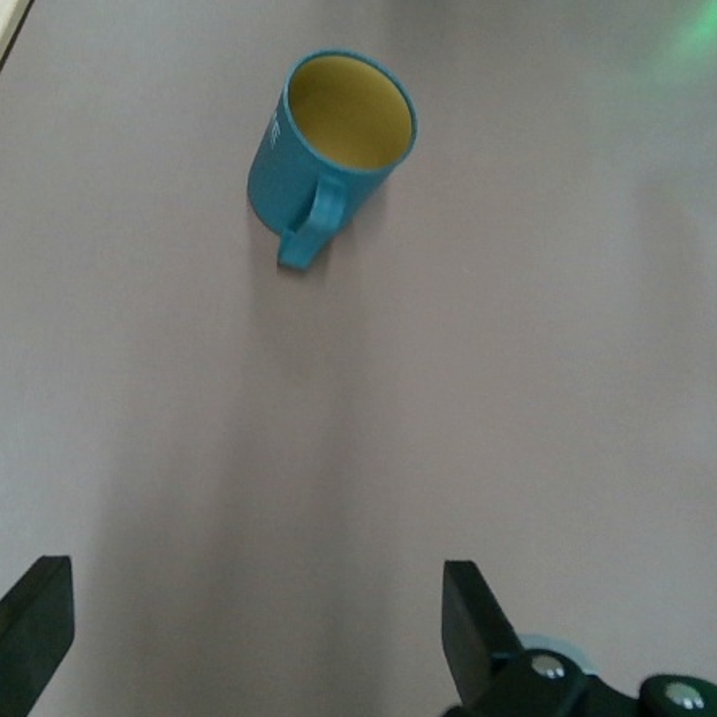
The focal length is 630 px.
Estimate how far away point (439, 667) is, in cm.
35.7
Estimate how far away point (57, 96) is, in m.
0.40
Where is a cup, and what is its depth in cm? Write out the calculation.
Location: (343, 125)
Edges: (259, 217), (386, 68)
Span in pixels = √((386 − 259)² + (217 − 68)²) = 196 px
Actual span ≈ 11.5 cm
Depth = focal length × actual span ÷ span in pixels = 630 × 11.5 ÷ 196 = 37.0 cm
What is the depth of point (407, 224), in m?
0.45
